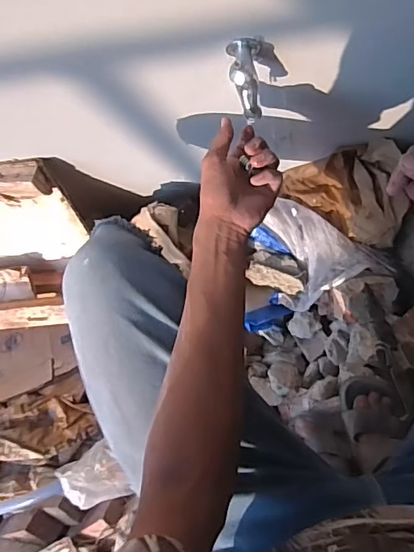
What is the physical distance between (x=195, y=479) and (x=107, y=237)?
269 millimetres

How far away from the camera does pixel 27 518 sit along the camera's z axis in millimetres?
912

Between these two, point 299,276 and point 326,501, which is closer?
point 326,501

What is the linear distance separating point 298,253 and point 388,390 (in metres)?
0.314

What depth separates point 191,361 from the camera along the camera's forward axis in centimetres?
45.0

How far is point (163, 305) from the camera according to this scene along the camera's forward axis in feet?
1.690

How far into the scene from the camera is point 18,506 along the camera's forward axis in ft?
2.877

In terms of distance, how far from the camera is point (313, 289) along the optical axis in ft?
2.878

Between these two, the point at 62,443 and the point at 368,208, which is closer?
the point at 368,208

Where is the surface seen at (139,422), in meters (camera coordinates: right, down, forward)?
(-0.061, 0.140, 0.492)

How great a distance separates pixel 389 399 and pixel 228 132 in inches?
17.76

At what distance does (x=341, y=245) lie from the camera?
0.853 meters

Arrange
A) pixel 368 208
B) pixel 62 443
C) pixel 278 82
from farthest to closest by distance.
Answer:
pixel 62 443 > pixel 368 208 > pixel 278 82

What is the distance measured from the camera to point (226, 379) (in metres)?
0.454

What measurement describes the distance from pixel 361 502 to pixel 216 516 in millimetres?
136

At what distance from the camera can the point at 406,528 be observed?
40.8 centimetres

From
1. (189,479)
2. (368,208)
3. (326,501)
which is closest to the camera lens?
(189,479)

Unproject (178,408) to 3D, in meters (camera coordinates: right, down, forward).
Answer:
(-0.021, 0.111, 0.428)

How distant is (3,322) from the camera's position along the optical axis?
986 mm

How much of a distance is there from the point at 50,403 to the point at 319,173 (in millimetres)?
640

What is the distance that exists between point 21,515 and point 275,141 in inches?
30.84

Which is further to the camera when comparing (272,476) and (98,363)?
(98,363)

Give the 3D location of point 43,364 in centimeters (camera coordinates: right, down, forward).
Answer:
(-30.4, 16.5, 98.8)
